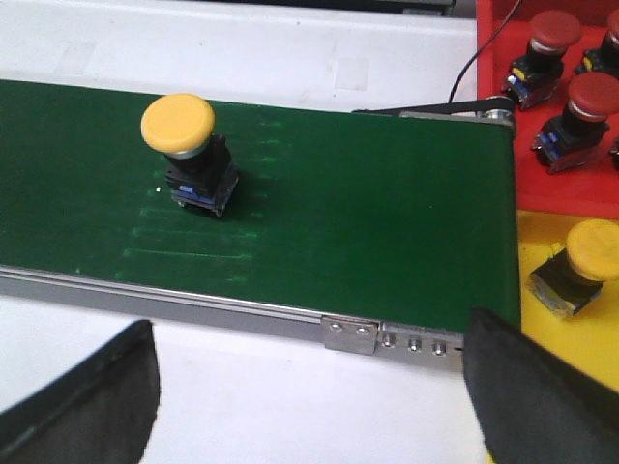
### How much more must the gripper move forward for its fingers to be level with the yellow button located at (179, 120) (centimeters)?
around 15.1 centimeters

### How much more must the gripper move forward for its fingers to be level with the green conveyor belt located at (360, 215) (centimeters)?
around 18.2 centimeters

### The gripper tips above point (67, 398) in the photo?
yes

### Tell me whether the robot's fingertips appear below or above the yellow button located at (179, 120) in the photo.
below

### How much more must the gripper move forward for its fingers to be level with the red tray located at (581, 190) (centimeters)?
around 25.3 centimeters

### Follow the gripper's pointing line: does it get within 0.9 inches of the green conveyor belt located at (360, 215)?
no

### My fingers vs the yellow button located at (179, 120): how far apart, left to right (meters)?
left 0.067 meters

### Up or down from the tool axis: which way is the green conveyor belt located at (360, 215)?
down

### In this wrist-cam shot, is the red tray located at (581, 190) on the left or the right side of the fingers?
right

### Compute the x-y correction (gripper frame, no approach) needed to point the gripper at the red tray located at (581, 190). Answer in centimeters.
right 21.2 centimeters, down 3.7 centimeters

